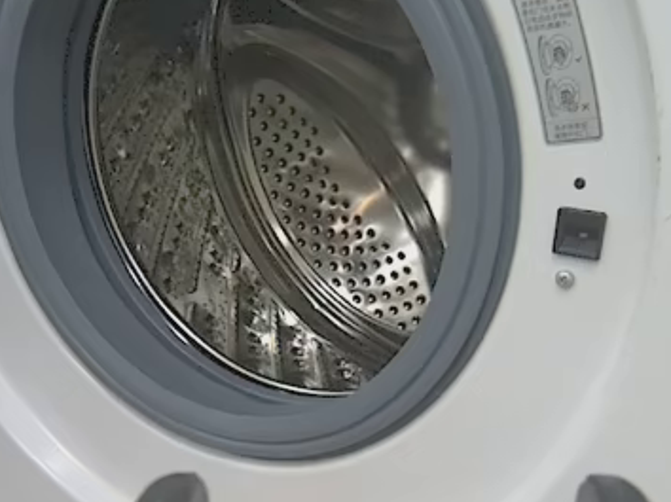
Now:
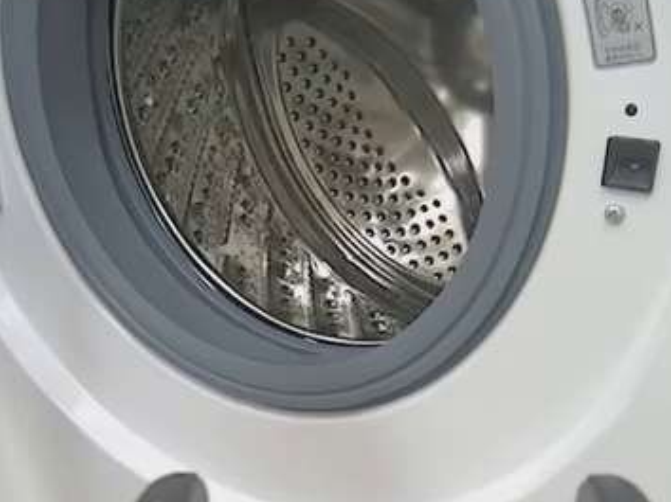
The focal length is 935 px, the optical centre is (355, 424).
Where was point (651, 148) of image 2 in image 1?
[598, 219]
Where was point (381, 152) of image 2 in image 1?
[348, 205]
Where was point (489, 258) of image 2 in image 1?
[449, 314]
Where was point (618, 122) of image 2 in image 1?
[568, 194]
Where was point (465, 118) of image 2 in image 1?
[428, 175]
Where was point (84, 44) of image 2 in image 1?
[59, 102]
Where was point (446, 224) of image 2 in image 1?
[410, 275]
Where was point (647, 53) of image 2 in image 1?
[594, 132]
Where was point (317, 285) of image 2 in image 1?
[284, 332]
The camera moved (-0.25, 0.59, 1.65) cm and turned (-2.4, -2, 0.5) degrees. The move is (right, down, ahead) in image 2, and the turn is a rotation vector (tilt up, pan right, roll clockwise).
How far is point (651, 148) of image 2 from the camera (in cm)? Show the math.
Same point in image 1: (598, 219)
Lens distortion: small
With the camera's turn undone = (598, 219) rotated by (2.4, 2, -0.5) degrees = (634, 173)
Shift in y = 173 − 148 = 25 px
Pixels from centre = 173 − 424 = -251 px
Depth = (focal length × move down − pixels from centre × move ahead) / shift = (935 × 0.59 − (-251) × 1.65) / 25 = (551.65 − (-414.15)) / 25 = 965.8 / 25 = 38.6 cm
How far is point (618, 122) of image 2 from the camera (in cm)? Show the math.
Same point in image 1: (568, 194)
Lens distortion: small
With the camera's turn undone = (568, 194) rotated by (2.4, 2, -0.5) degrees = (603, 148)
Shift in y = 148 − 122 = 26 px
Pixels from centre = 148 − 424 = -276 px
Depth = (focal length × move down − pixels from centre × move ahead) / shift = (935 × 0.59 − (-276) × 1.65) / 26 = (551.65 − (-455.4)) / 26 = 1007.05 / 26 = 38.7 cm
